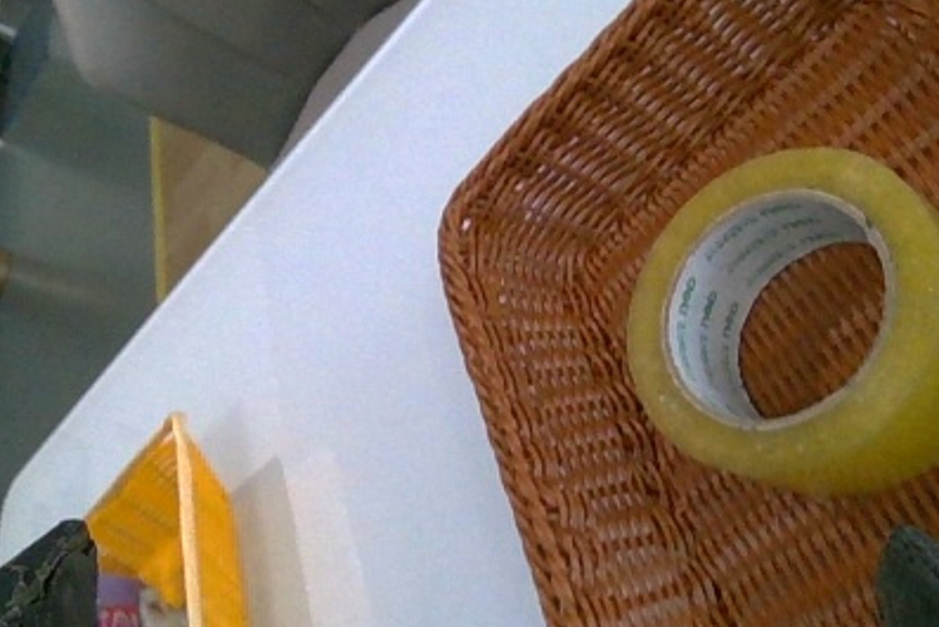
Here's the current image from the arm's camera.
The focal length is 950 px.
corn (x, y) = no corn visible
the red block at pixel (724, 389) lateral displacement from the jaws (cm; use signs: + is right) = no red block visible
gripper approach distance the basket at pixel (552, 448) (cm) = 23.9
